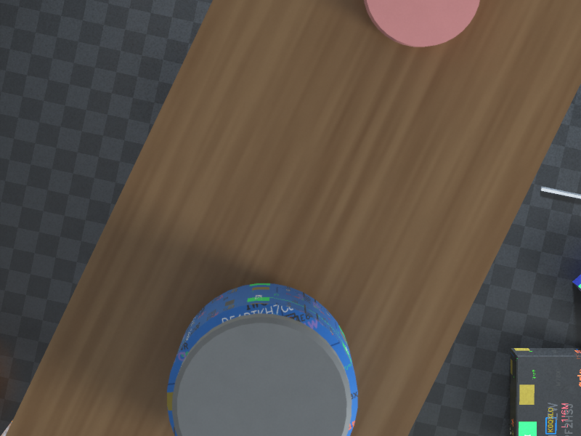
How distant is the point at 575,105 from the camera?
55.44 inches

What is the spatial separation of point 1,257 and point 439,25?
0.64 metres

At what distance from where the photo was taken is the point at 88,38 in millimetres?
1404

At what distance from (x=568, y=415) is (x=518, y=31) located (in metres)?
0.57

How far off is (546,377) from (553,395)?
0.01 metres

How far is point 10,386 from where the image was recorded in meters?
1.42

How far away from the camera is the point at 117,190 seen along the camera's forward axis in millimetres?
1412

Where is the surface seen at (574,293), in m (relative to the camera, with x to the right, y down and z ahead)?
(0.198, 0.052, 1.418)

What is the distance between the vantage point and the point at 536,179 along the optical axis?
1.41 m

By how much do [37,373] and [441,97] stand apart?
0.21 m

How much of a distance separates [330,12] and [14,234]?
59.3 centimetres

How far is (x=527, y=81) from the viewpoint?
870 mm

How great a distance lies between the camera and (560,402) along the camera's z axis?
54.58 inches

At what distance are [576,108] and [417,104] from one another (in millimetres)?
557

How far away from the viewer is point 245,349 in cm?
77.8

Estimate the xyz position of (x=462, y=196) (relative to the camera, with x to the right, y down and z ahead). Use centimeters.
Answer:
(7.4, -0.9, 87.4)

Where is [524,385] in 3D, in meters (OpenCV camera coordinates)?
(0.159, 0.114, 1.385)

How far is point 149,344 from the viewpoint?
87.8cm
